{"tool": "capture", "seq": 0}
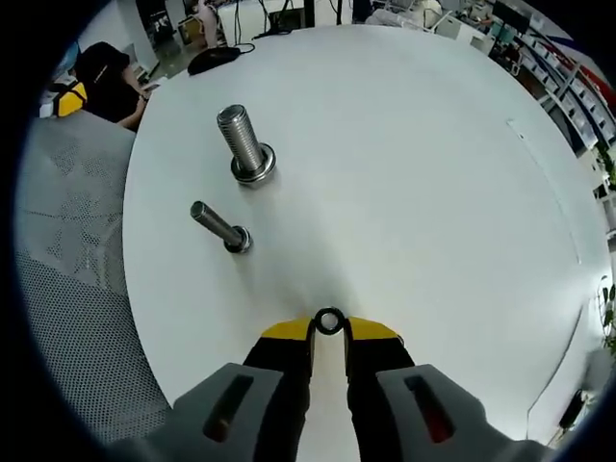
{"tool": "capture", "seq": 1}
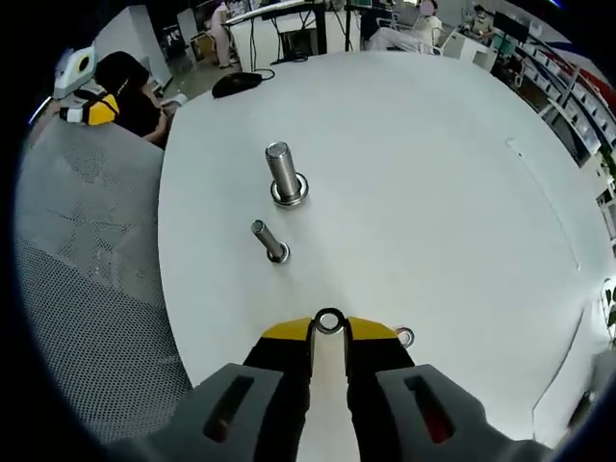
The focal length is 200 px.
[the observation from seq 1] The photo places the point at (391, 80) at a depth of 31 centimeters.
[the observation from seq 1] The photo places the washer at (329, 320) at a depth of 12 centimeters.
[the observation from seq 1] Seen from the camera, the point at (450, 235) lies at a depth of 18 centimeters.
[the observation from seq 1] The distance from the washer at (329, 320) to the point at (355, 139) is 21 centimeters.
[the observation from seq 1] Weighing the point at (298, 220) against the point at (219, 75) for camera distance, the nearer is the point at (298, 220).
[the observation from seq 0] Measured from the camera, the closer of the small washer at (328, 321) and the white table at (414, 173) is the small washer.
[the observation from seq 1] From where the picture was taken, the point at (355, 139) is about 24 centimeters away.
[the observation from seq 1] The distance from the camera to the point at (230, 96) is 33 centimeters.
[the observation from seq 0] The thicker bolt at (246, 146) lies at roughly 12 centimeters from the camera.
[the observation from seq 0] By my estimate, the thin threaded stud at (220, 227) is 10 centimeters from the camera.
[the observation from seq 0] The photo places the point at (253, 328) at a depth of 12 centimeters.
